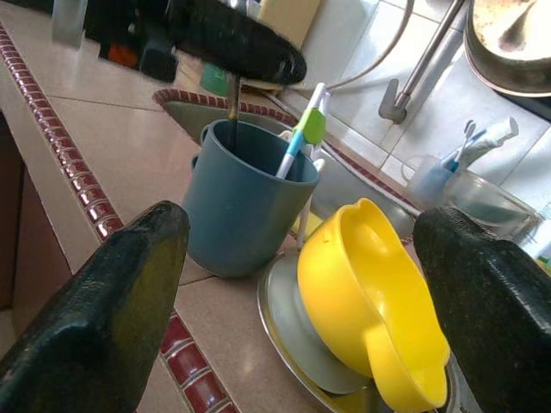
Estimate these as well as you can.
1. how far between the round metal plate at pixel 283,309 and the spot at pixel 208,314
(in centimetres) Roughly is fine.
5 cm
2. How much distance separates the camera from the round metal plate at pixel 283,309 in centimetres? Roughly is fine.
21 cm
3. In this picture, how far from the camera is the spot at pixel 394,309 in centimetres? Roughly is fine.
24 cm
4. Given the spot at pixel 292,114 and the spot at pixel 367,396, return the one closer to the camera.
The spot at pixel 367,396
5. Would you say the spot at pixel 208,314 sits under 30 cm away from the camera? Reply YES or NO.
YES
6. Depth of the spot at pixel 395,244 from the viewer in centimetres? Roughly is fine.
27 cm
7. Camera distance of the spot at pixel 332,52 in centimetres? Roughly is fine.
75 cm
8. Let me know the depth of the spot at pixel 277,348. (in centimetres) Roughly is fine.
19 cm
